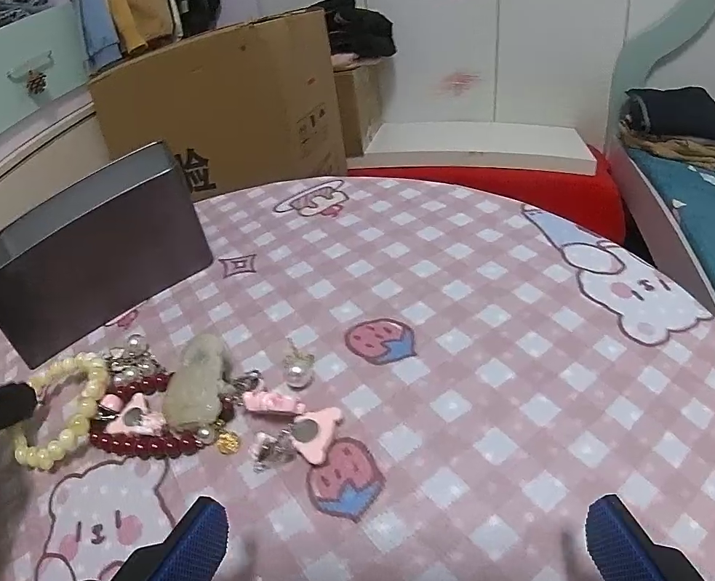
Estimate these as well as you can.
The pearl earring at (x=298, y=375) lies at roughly 18.3 cm from the camera.
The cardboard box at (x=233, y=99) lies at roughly 76.2 cm from the camera.
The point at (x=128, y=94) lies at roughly 78.1 cm from the camera.
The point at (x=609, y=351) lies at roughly 17.0 cm from the camera.
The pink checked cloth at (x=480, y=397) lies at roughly 16.3 cm from the camera.
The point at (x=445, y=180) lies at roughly 116.9 cm from the camera.
